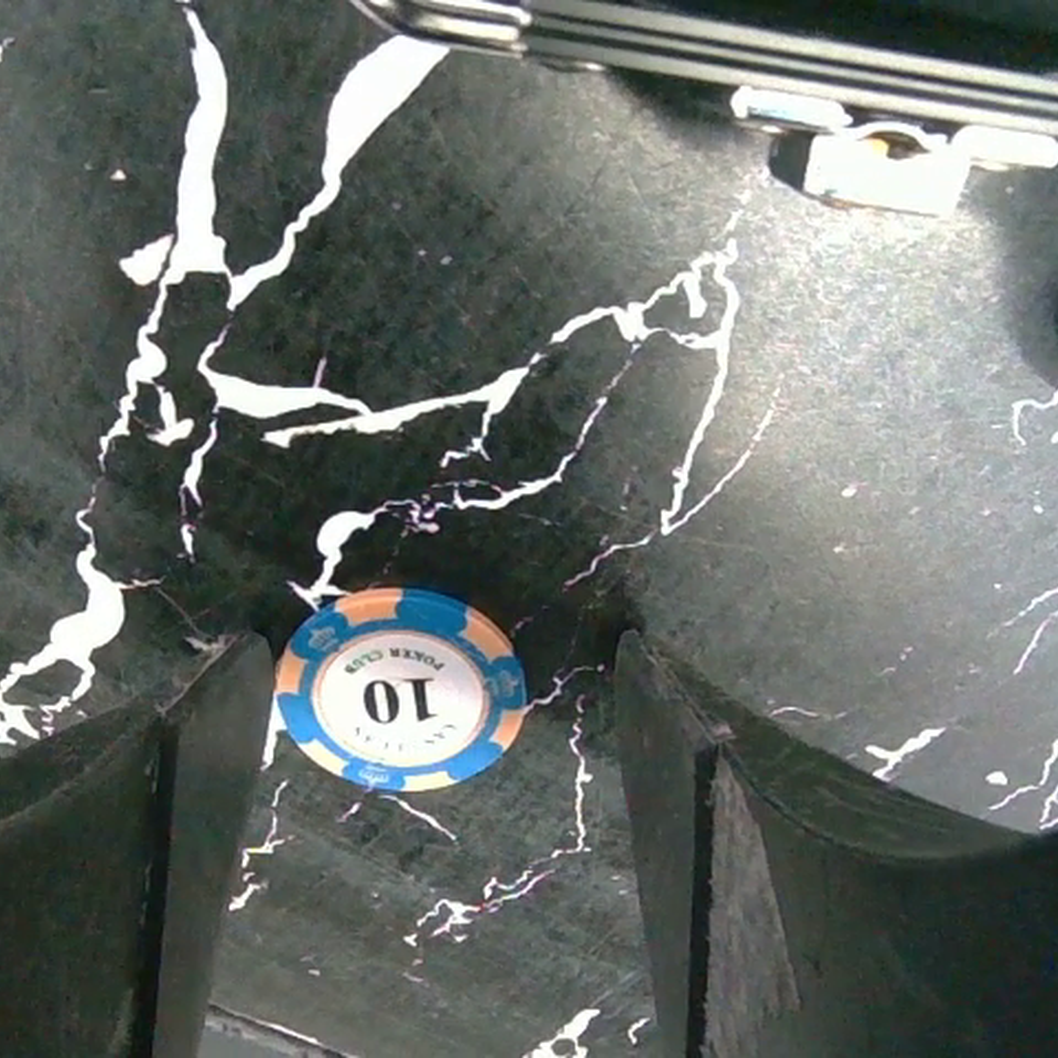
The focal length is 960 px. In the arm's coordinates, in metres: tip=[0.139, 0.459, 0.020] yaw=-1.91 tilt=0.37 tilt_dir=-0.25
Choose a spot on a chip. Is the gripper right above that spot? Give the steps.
Chip: pixel (404, 699)
Spot straight below the gripper: (436, 651)
Offset right in the picture ≈ -0.005 m
Offset up in the picture ≈ -0.009 m
Picture right, in the arm's axes = (cos(yaw), sin(yaw)) = (cos(-1.91), sin(-1.91)) = (-0.333, -0.943)
Picture up, in the arm's axes = (-sin(yaw), cos(yaw)) = (0.943, -0.333)
Move = offset right · picture right + offset up · picture up = -0.005 · (-0.333, -0.943) + (-0.009) · (0.943, -0.333) = (-0.007, 0.008) m
Target = tip + move = (0.139, 0.459) + (-0.007, 0.008) = (0.132, 0.467) m
Length of the move = √((-0.007)² + 0.008²) = 0.011 m
Lined up (within 0.02 m)? 0.011 < 0.02, so yes
